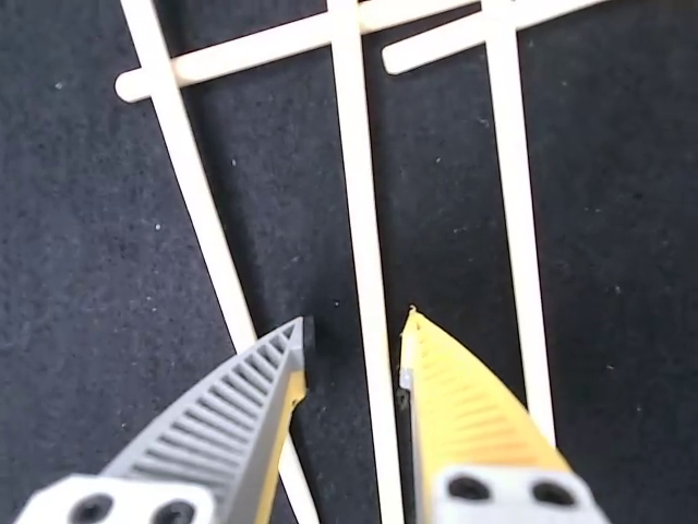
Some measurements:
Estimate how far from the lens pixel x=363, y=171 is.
110 mm

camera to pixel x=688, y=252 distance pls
113 mm

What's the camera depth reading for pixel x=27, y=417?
131 mm

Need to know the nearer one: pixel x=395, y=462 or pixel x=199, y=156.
Pixel x=199, y=156

